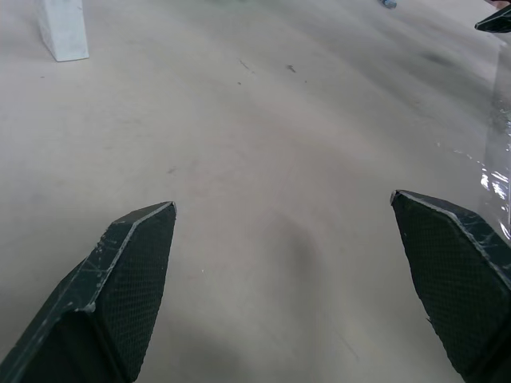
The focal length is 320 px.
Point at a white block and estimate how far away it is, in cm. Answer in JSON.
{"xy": [65, 28], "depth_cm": 15.3}
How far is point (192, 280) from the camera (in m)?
0.112
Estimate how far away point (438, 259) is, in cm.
7.5
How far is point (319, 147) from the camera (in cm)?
17.7
